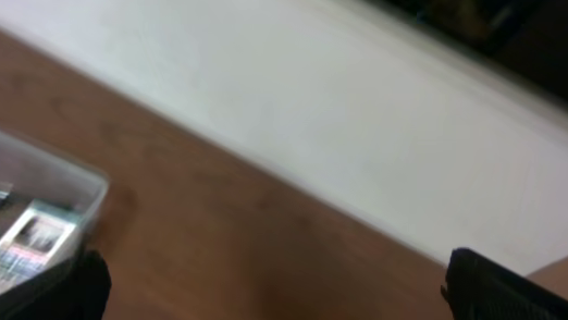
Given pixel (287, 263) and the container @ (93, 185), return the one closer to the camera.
container @ (93, 185)
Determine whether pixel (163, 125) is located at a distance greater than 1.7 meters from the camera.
no
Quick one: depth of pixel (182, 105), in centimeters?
71.5
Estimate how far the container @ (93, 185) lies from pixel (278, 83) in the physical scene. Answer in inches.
13.8
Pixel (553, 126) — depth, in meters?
0.583
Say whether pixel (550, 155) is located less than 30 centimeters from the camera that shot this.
no
